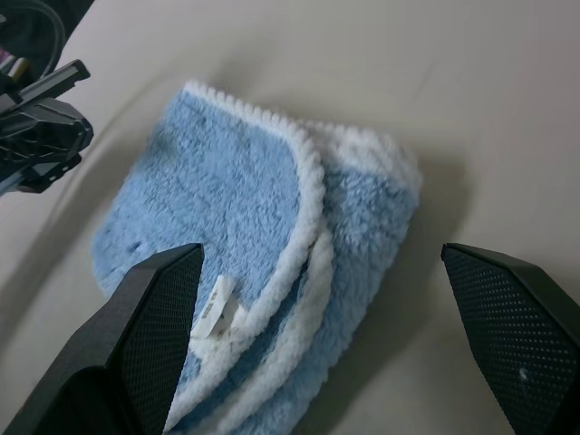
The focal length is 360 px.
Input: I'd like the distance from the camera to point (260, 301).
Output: around 11.7cm
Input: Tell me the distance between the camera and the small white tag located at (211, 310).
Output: around 13.3cm
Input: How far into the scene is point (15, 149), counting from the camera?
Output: around 21.3cm
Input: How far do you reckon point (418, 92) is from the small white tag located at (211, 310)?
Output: around 12.2cm
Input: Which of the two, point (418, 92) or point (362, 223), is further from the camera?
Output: point (418, 92)
